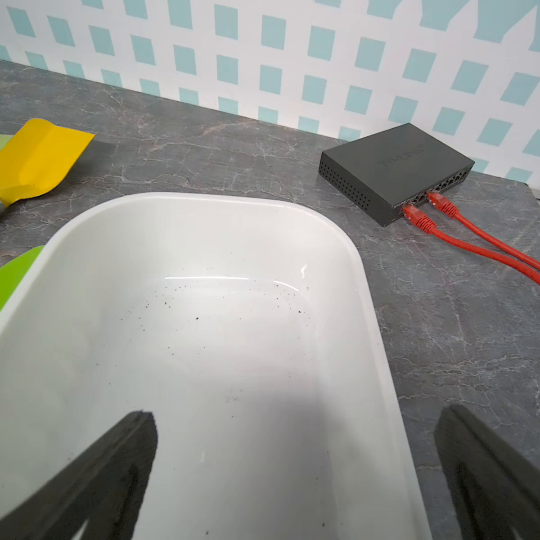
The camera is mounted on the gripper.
1. Is the shovel located at x=30, y=165 leftward or rightward of the gripper?
[A] left [B] right
A
2. In gripper-forward terms, how far away is the shovel located at x=30, y=165 from the tips?
[A] 46 mm [B] 100 mm [C] 219 mm [D] 479 mm
C
3. Robot, how far forward along the gripper's axis is the white storage box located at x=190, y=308 from your fingertips?
[A] 161 mm [B] 111 mm [C] 53 mm [D] 77 mm
B
